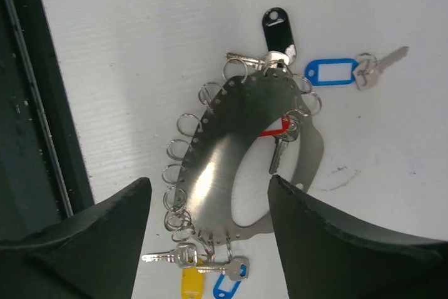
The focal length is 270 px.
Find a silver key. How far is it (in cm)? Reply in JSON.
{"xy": [182, 255], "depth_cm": 26.5}
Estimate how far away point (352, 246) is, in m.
0.06
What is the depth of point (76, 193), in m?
0.25
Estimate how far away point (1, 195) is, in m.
0.25
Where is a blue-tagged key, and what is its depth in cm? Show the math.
Pixel: (327, 71)
Opposite edges: (304, 73), (352, 71)
Span in the image = sqrt((352 - 304)**2 + (73 - 71)**2) = 48 px
Physical span ~ 4.2 cm
Depth = focal length * physical span / span in the image = 270 * 4.2 / 48 = 23.6 cm
